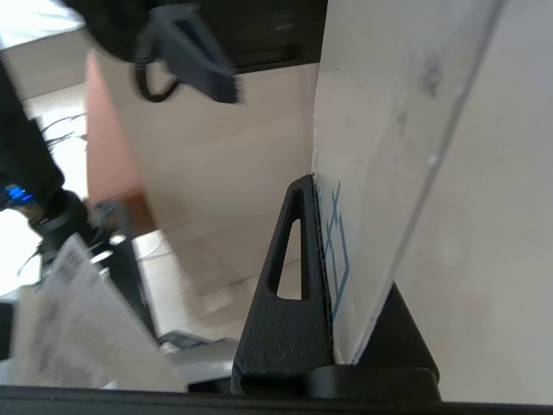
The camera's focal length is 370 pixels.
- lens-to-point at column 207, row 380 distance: 73.8 cm.
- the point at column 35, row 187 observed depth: 47.4 cm.
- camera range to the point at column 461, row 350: 57.7 cm.
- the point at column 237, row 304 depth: 105.0 cm.
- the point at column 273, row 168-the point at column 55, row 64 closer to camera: The point at column 273, row 168.
